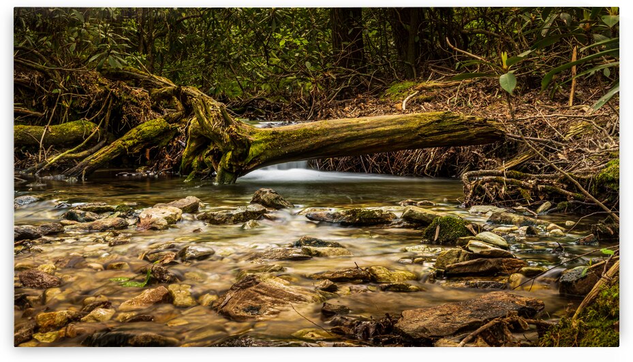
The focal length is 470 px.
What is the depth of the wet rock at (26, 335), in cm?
219.9
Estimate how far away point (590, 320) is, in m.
2.029
